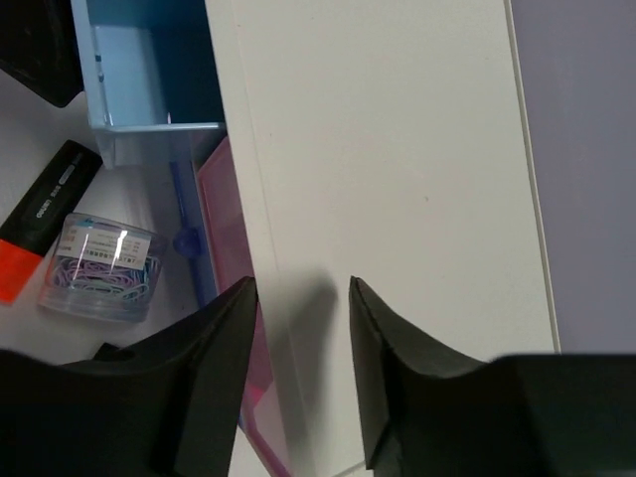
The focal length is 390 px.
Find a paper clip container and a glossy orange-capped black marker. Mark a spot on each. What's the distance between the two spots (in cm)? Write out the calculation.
Paper clip container: at (104, 267), depth ~ 21.1 cm
Glossy orange-capped black marker: at (32, 228), depth ~ 23.1 cm
Difference across the image ~ 6.0 cm
Depth difference = 23.1 - 21.1 = 2.0 cm
Straight-line distance = sqrt(difference across the image**2 + depth difference**2) = sqrt(6.0**2 + 2.0**2) = 6.3 cm
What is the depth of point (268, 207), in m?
0.14
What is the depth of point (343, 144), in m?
0.16
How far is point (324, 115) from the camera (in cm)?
15.8
